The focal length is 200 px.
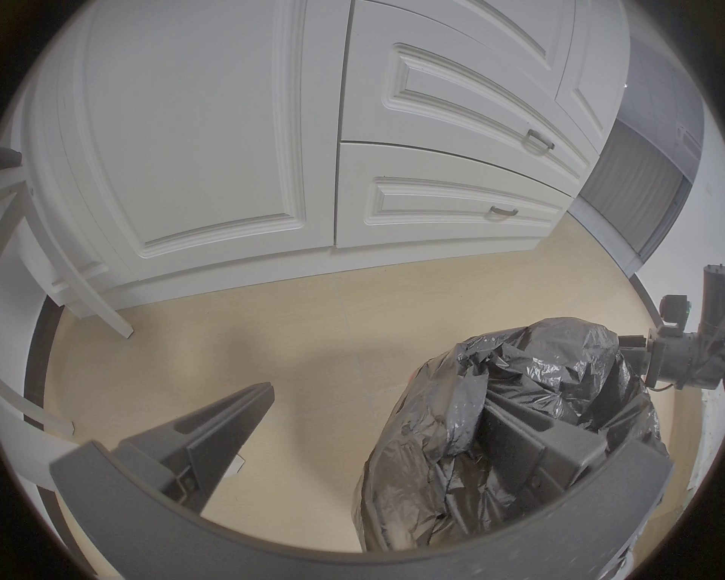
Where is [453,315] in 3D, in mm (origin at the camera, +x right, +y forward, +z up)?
(197, 392, -53)

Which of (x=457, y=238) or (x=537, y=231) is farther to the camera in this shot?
(x=537, y=231)

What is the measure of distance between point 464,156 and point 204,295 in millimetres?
564

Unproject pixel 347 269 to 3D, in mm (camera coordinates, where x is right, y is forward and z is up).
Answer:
(-31, 427, 47)

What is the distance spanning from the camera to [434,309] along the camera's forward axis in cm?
39.7

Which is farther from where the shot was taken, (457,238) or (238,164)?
(457,238)

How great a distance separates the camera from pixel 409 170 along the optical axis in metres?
0.267

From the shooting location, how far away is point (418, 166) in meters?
0.264

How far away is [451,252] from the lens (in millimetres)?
485

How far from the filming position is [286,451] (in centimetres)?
21.6

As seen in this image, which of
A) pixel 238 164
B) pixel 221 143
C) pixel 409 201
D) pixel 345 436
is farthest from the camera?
pixel 409 201

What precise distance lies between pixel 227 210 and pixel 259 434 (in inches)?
12.88

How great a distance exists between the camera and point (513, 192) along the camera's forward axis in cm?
34.5

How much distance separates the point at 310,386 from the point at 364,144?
0.356 meters

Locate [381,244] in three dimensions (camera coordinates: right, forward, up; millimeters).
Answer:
(42, 391, 94)

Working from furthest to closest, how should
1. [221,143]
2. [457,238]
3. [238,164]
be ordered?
[457,238], [238,164], [221,143]

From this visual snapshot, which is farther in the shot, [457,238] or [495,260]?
[495,260]

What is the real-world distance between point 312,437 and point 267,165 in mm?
374

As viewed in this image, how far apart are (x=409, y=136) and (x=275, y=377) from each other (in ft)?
1.348

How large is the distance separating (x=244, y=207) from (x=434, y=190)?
309mm

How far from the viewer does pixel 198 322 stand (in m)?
0.312

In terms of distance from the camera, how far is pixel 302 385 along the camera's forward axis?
28.0 cm

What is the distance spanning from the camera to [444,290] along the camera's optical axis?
0.431 meters
